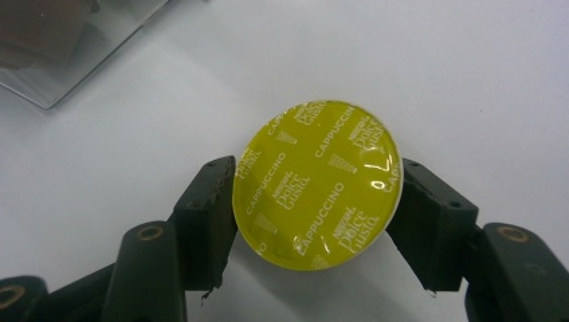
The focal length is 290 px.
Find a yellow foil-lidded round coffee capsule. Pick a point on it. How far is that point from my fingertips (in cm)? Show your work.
Where the fingertips would meet: pixel (306, 183), depth: about 11.2 cm
Yellow foil-lidded round coffee capsule: pixel (318, 181), depth: about 7.5 cm
Ahead = object depth - fingertip depth = 7.5 - 11.2 = -3.7 cm
Right of the fingertips: about 0.0 cm
Down from the fingertips: about -0.3 cm
Distance = sqrt(ahead^2 + right^2 + down^2) = sqrt((-3.7)^2 + 0.0^2 + (-0.3)^2) = 3.7 cm
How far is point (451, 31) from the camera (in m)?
0.151
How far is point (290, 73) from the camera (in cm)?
13.8
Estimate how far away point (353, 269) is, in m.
0.112
